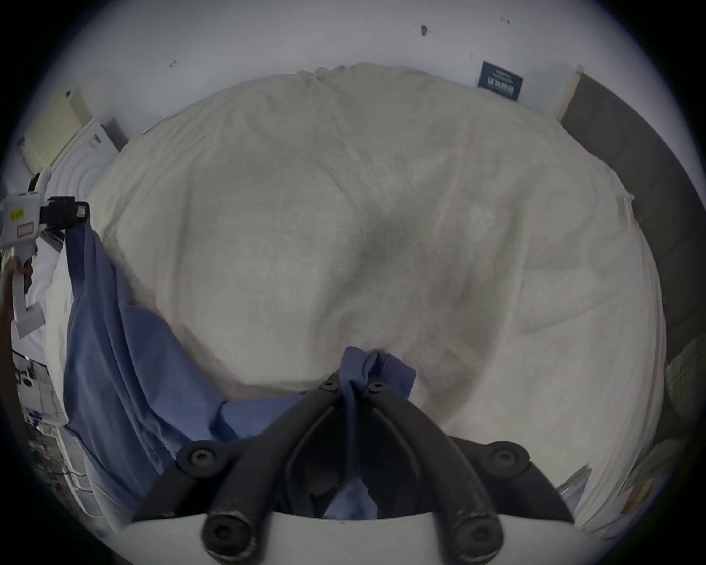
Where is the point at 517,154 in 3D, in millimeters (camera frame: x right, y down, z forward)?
(237, -185, 201)

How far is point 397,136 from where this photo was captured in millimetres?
204

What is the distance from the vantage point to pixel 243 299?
14.0 cm

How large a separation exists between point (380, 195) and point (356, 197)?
2.1cm

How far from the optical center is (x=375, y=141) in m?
0.20

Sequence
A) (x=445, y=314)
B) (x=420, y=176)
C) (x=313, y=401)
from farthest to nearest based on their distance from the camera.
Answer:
(x=420, y=176) → (x=445, y=314) → (x=313, y=401)

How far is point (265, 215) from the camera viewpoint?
0.17 m

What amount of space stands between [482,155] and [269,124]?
0.977 feet

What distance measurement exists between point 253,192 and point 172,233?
107 millimetres

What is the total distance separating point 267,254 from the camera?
152 millimetres

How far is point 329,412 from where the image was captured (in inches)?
2.89

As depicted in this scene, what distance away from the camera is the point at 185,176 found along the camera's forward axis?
209mm

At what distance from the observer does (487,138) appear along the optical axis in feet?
0.70

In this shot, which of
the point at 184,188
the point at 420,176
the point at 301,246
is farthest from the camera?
the point at 184,188

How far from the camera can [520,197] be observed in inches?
6.39

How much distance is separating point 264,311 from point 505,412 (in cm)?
18.8

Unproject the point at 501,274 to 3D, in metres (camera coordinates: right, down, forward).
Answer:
(0.114, -0.006, 0.134)

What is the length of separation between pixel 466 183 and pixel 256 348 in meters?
0.23

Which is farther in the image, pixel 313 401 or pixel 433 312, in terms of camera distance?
pixel 433 312

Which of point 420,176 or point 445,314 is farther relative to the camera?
point 420,176

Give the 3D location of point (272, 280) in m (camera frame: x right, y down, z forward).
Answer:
(-0.058, -0.002, 0.144)

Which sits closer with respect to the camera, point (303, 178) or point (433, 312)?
point (433, 312)

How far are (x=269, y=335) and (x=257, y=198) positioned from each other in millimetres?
129
